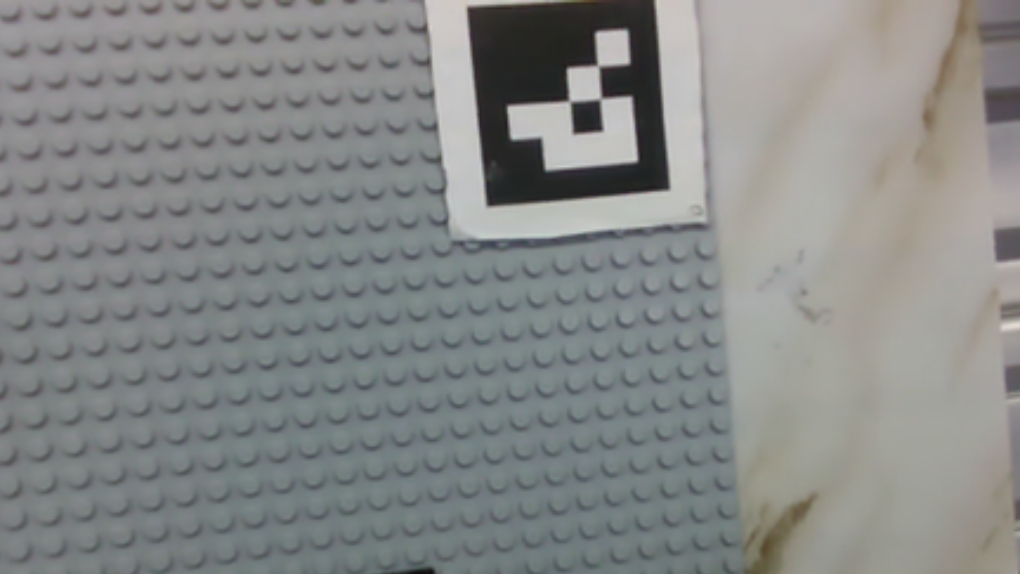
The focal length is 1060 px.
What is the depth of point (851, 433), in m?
0.305
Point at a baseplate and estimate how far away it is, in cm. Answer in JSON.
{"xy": [135, 381], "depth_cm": 26.4}
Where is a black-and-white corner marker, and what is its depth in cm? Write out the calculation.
Pixel: (567, 74)
Edges: (440, 121), (699, 109)
Size in the image = √((699 - 440)² + (121 - 109)²) = 259 px
Real size ≈ 7.0 cm
Depth = focal length × real size / size in the image = 1060 × 7.0 / 259 = 28.6 cm
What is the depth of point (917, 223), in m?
0.304
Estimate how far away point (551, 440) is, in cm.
28.6
